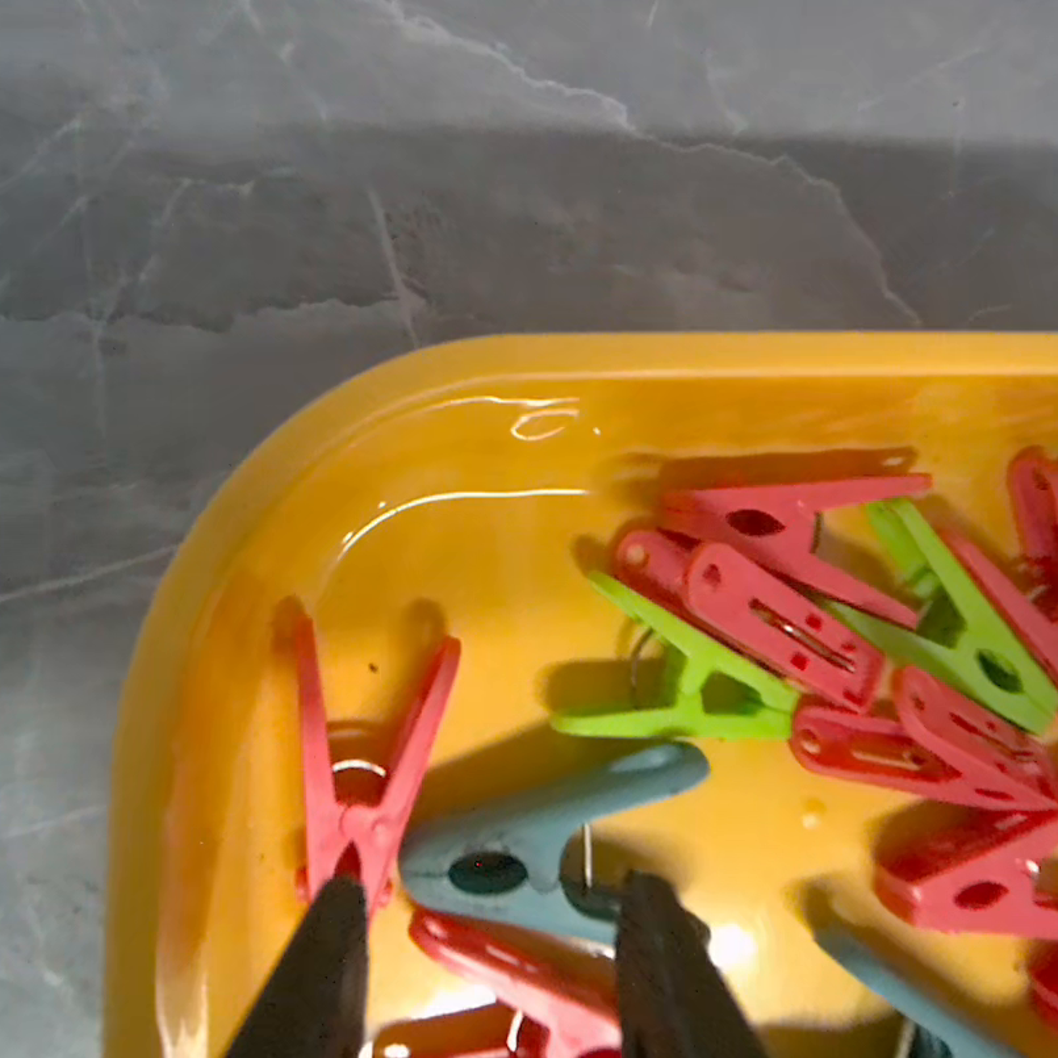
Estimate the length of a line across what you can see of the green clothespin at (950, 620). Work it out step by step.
True size ≈ 2.2 cm
Opposite edges: (898, 662), (982, 596)
Apparent size = √((982 - 898)² + (662 - 596)²) = 107 px
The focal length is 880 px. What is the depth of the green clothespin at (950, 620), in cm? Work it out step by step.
Depth = focal length × true size / apparent size = 880 × 2.2 / 107 = 18.1 cm
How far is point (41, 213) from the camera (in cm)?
16.6
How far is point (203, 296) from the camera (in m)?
0.170
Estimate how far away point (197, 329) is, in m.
0.169
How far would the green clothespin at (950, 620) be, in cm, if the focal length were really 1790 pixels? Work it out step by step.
Depth = focal length × true size / apparent size = 1790 × 2.2 / 107 = 36.8 cm
